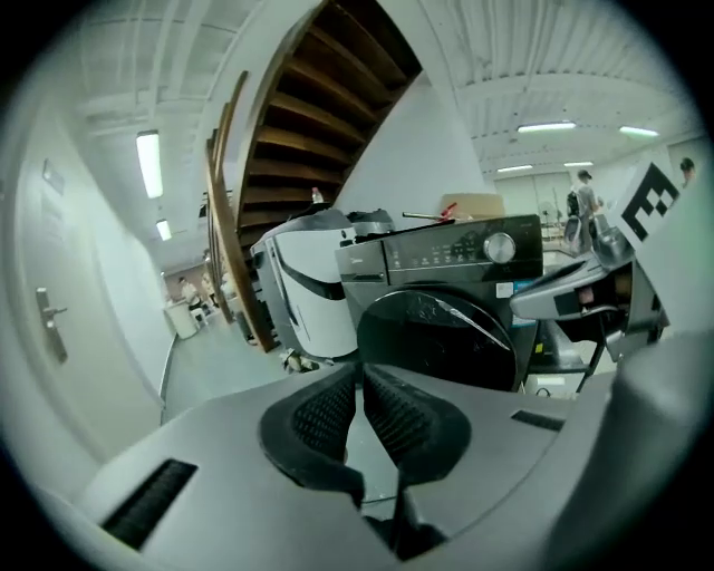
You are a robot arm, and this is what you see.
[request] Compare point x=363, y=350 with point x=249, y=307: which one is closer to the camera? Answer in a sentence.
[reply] Point x=363, y=350 is closest.
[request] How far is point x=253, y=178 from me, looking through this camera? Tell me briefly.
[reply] 4.1 ft, roughly.
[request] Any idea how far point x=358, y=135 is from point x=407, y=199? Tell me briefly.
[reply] Close to 3.2 ft.
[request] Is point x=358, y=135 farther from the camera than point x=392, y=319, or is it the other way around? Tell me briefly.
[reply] Point x=358, y=135, I'd say.
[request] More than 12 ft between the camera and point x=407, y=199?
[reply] no
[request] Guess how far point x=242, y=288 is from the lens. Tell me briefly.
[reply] 5.1 ft or so.
